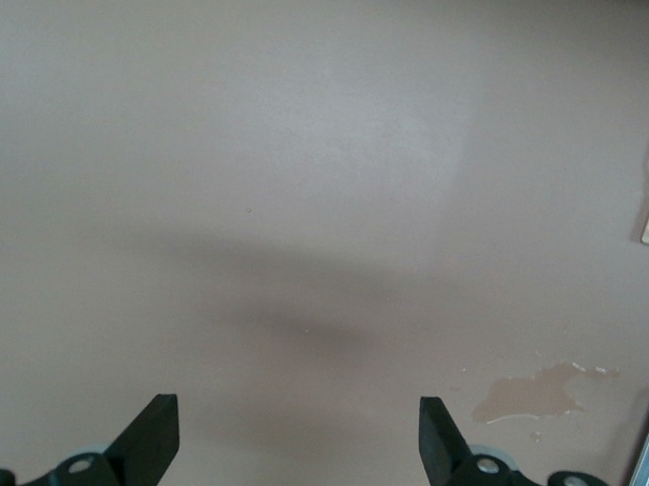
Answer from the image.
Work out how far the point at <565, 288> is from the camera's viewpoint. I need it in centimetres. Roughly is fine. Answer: 51 centimetres or so.
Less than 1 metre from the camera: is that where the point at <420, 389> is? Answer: yep
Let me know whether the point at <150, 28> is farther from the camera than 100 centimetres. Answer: nope
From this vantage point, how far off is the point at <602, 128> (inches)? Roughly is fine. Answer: Depth: 19 inches.
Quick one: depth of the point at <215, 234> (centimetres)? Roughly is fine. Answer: Close to 51 centimetres.
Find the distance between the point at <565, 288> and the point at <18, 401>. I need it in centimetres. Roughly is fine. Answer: Around 73 centimetres.
